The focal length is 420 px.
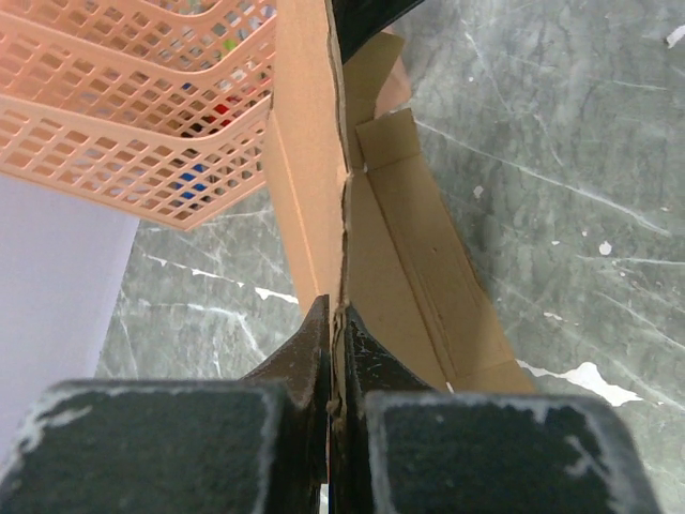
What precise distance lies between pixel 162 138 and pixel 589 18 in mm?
347

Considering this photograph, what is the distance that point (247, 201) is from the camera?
18.43 inches

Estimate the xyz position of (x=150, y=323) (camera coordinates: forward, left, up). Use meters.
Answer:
(0.527, 0.242, -0.081)

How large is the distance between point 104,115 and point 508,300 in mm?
430

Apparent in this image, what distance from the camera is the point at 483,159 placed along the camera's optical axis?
319 mm

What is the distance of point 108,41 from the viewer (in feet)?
1.46

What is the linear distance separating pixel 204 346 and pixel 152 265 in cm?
16.4

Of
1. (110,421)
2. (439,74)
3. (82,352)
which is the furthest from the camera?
(82,352)

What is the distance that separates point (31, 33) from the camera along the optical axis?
340mm

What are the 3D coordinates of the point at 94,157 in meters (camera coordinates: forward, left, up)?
(0.384, 0.228, 0.094)

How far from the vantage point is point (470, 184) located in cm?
32.0

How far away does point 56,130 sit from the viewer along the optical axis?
0.34 meters

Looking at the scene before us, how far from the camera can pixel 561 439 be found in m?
0.04

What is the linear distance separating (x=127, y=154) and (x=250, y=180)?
119mm

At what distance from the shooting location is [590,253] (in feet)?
0.86

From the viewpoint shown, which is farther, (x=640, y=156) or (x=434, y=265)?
(x=434, y=265)

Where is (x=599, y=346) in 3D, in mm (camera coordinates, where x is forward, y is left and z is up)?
(250, -156, -52)

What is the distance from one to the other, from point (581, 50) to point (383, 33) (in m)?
0.14

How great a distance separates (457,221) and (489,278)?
0.05 m

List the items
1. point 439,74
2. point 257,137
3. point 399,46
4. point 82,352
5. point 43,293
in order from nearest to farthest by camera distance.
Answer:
point 399,46 → point 439,74 → point 257,137 → point 43,293 → point 82,352

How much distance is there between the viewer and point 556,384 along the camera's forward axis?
25.9 cm

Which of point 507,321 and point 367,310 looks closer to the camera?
point 507,321
